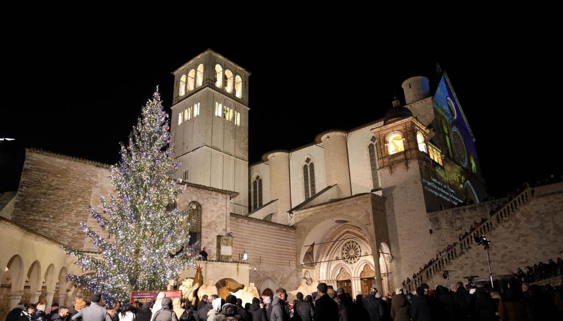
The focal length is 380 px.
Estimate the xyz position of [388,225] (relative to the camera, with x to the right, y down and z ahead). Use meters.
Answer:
(6.85, 4.18, 24.34)

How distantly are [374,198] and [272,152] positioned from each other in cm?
1293

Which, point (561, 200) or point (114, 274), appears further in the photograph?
point (561, 200)

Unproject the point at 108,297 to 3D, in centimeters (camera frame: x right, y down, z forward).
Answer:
(-615, 486, 1355)

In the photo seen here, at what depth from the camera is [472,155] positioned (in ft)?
111

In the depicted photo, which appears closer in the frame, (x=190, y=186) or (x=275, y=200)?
(x=190, y=186)

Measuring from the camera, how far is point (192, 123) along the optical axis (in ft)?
125

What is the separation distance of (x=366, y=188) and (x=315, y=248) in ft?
19.6

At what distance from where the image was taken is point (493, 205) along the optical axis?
69.2 feet

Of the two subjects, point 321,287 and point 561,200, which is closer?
point 321,287

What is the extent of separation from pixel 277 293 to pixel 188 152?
31668 millimetres

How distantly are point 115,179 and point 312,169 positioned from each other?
20088 millimetres

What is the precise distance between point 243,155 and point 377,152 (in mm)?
16348

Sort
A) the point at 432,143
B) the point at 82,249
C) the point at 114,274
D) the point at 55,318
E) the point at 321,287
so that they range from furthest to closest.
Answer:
1. the point at 432,143
2. the point at 82,249
3. the point at 114,274
4. the point at 55,318
5. the point at 321,287

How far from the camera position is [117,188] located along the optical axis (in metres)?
14.7

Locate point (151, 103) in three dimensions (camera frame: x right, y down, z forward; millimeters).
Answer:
(-5528, -2438, 16266)

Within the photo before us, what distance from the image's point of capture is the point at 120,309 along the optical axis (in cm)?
1057

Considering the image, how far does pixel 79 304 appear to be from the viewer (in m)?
6.91

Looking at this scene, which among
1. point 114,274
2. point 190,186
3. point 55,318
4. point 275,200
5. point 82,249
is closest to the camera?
point 55,318

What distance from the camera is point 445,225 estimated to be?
2231 centimetres

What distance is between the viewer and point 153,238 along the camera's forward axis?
1449 cm

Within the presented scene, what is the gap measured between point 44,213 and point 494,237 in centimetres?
2113

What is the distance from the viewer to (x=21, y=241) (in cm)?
1185
